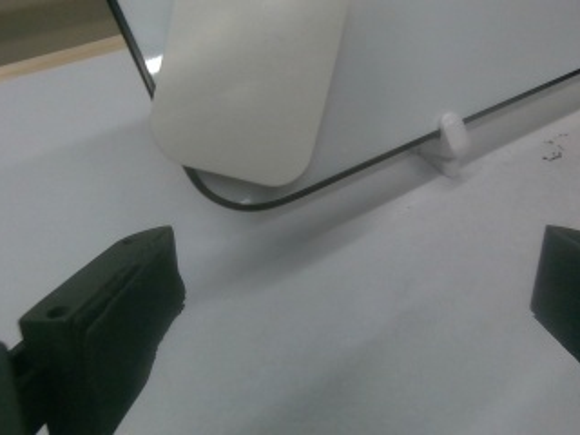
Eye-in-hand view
Question: How much is the distance from the eraser @ (247, 86) to point (252, 325)? No need to be exact. Write numbers in words.
Answer: four inches

Question: How far does the eraser @ (247, 86) lie from the point of view of this shot? No need to be exact. Write numbers in words.
Answer: six inches

Question: What depth does the camera see point (412, 185) at? No need to be exact. Write numbers in words.
Answer: eight inches

Question: I want to know how far point (209, 118) is from the camera. No need to be exact. Write numbers in words.
Answer: six inches

Question: From this vantage point, how far off is point (443, 361)? No need to be exact. Write numbers in words.
Answer: six inches

Question: How far back from point (252, 325) is point (89, 211) along the optical axis? No need to be exact. Write numbers in words.
Answer: two inches

